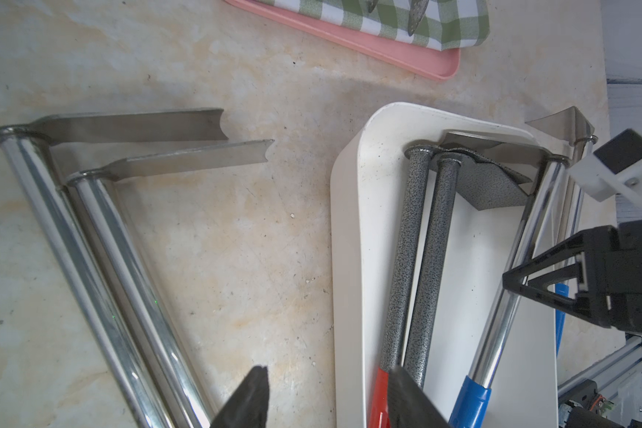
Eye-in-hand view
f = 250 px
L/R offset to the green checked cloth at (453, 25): 17 centimeters to the right
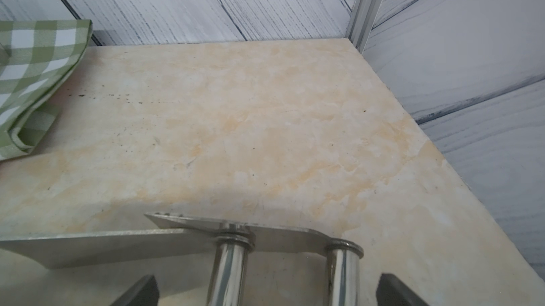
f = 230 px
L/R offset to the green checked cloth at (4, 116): 23 centimeters to the left
